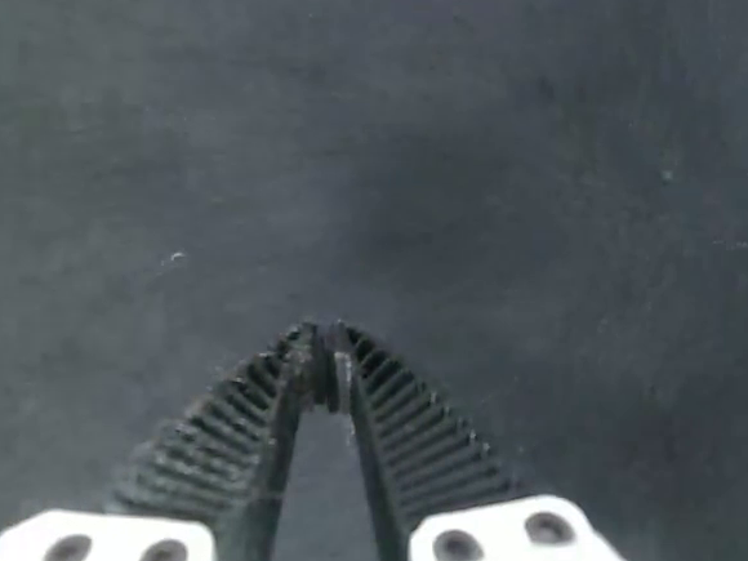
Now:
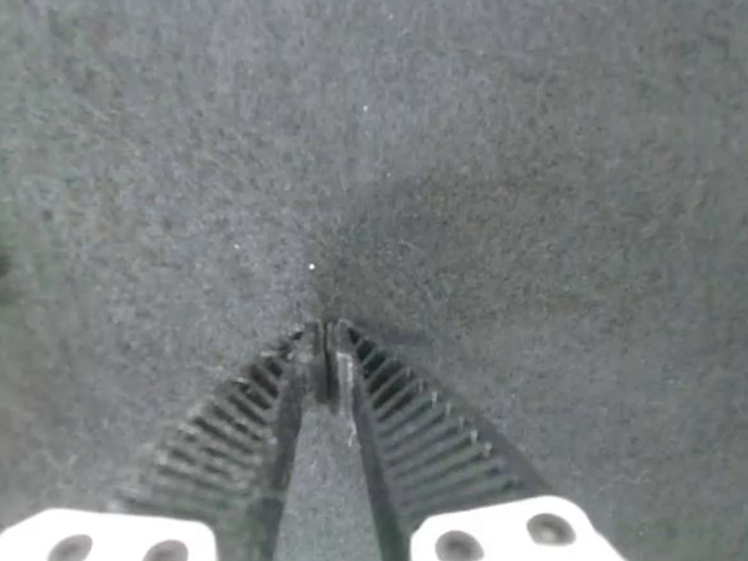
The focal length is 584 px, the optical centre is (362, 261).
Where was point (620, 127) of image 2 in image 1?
[402, 89]
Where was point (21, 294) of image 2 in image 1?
out of view
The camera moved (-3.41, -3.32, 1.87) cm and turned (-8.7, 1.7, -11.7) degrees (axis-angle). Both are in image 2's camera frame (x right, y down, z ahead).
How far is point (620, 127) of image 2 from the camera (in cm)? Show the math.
Same point in image 1: (402, 89)
Lens distortion: small
Corrected for the turn = (402, 89) rotated by (8.7, -1.7, 11.7) degrees = (432, -1)
Disparity in x = 432 - 620 = -188 px
Pixels from centre = 432 - 362 = 70 px
Depth = (focal length · move right - pixels from centre · move ahead) / disparity = (584 · (-3.41) - 70 · 1.87) / (-188) = (-1991.44 - 130.9) / (-188) = -2122.34 / (-188) = 11.3 cm
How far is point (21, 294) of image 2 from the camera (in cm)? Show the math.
Same point in image 1: out of view, so can't triangulate
Depth by eye ≈ 12.2 cm
